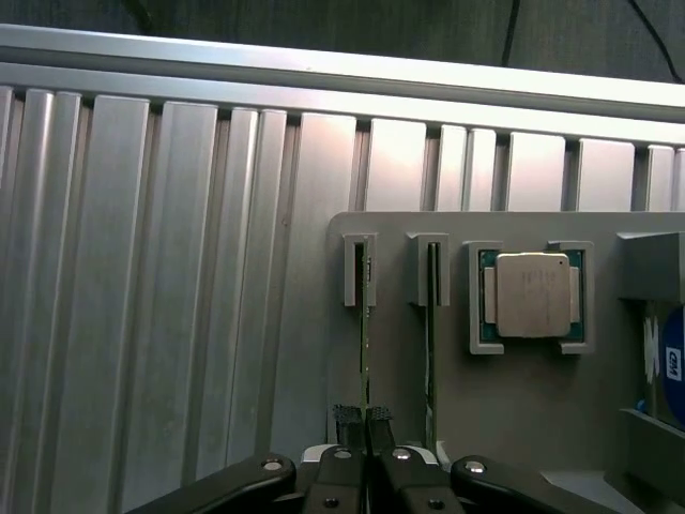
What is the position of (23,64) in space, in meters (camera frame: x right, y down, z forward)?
(-0.184, -0.114, 0.240)

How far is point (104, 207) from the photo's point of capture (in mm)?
237

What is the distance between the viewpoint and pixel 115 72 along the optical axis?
0.795 ft

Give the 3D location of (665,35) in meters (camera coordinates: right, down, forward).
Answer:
(0.882, -0.617, 1.139)

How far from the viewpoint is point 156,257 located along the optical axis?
23.6cm

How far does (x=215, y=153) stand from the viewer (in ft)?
0.786

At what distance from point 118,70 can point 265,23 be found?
3.350 feet

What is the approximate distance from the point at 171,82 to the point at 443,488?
0.804 feet

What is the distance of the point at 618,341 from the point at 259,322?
19.9 centimetres

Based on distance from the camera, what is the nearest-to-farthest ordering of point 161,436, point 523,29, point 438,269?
point 438,269, point 161,436, point 523,29

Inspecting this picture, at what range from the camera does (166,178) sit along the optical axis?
23.8 cm

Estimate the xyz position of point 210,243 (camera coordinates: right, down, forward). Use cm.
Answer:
(-7.4, -1.0, 23.7)

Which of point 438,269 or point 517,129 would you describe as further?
point 517,129

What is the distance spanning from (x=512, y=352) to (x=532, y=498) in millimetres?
150

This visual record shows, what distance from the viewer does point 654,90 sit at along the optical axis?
0.794 feet

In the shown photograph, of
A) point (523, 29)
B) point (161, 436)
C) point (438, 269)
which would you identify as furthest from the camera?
point (523, 29)

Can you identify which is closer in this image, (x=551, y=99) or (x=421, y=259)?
(x=421, y=259)

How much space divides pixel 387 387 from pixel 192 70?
21.1 cm

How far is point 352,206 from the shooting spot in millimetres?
240

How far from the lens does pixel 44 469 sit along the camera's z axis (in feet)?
0.757

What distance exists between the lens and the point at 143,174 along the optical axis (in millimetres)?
238

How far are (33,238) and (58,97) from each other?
82 millimetres
